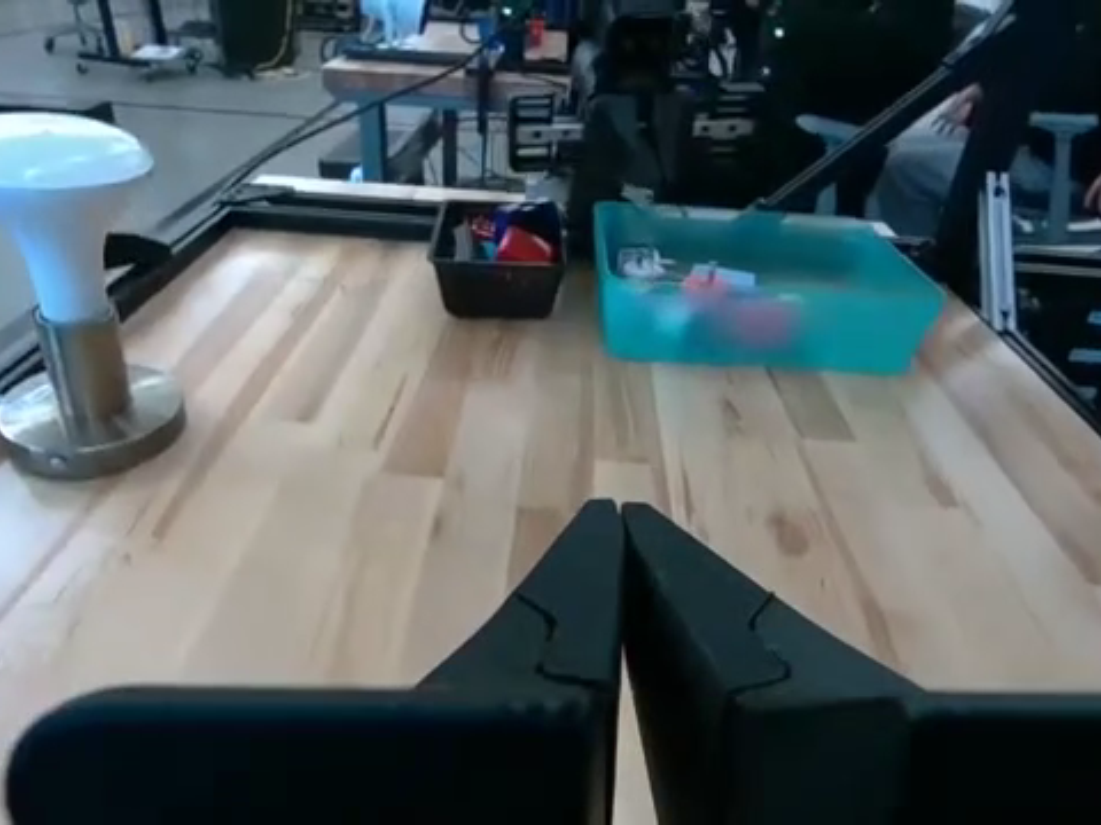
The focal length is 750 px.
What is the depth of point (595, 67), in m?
0.528
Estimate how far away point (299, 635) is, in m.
0.341
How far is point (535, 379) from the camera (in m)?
0.546
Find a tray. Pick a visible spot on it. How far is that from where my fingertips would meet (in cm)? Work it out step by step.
Where the fingertips would meet: at (617, 550), depth ≈ 11.0 cm
Tray: at (817, 321), depth ≈ 56.7 cm
Ahead = object depth - fingertip depth = 56.7 - 11.0 = 45.7 cm
Right of the fingertips ≈ 19.6 cm
Down from the fingertips ≈ -9.4 cm
Total distance = sqrt(ahead^2 + right^2 + down^2) = sqrt(45.7^2 + 19.6^2 + (-9.4)^2) = 50.6 cm
